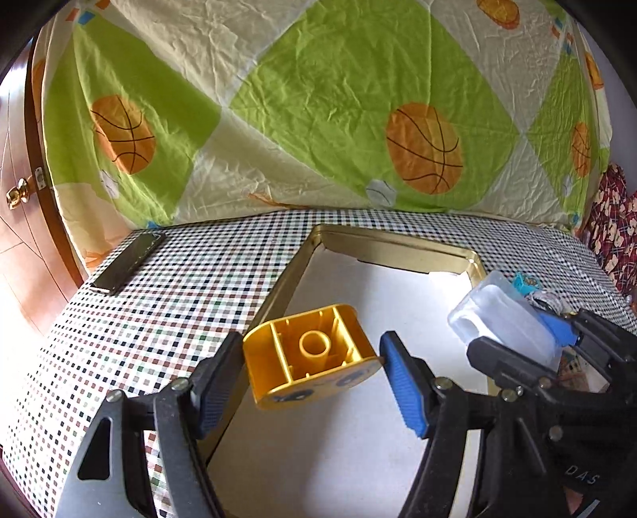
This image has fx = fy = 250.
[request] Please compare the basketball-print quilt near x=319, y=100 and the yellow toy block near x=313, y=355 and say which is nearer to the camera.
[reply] It's the yellow toy block.
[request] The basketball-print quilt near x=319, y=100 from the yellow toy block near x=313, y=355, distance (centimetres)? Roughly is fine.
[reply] Around 34 cm.
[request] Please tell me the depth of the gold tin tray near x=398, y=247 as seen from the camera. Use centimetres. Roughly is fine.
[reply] 27 cm from the camera.
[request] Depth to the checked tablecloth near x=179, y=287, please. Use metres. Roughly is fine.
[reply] It's 0.27 m away.
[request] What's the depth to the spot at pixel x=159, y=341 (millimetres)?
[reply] It's about 207 mm away.
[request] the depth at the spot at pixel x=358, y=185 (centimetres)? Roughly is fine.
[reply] Estimated at 39 cm.
